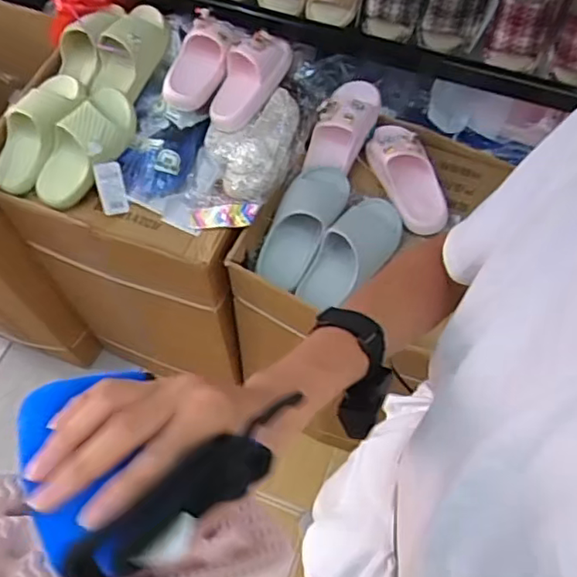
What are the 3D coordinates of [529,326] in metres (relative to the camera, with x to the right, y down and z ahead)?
(0.149, 0.024, 0.365)

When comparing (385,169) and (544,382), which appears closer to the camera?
(544,382)

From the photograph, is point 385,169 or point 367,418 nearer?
point 367,418

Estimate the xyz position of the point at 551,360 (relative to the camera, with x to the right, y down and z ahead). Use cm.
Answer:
(14.8, 4.1, 33.3)

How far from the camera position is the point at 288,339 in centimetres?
115.8

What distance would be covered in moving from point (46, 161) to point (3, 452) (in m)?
1.05

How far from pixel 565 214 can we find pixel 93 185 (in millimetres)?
890

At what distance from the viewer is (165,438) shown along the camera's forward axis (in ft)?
1.02

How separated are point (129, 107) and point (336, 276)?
1.593 feet

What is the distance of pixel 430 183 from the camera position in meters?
1.07

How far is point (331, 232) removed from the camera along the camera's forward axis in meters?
1.03

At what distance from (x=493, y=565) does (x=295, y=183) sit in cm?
81.9

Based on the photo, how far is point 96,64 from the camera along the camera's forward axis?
113.0 centimetres

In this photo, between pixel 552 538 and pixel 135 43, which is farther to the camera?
pixel 135 43

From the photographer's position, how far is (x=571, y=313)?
32.8 centimetres

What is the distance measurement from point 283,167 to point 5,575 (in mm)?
887

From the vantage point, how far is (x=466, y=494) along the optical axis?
38.7cm

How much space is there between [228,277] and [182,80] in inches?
14.26

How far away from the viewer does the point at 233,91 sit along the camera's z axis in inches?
42.65

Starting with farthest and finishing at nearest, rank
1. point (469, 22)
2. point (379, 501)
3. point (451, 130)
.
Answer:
1. point (451, 130)
2. point (469, 22)
3. point (379, 501)

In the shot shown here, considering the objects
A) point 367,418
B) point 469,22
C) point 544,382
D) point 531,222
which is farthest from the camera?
point 469,22

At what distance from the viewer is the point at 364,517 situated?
58.8cm

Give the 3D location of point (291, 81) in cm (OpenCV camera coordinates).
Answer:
(0.6, -38.2, 109.3)
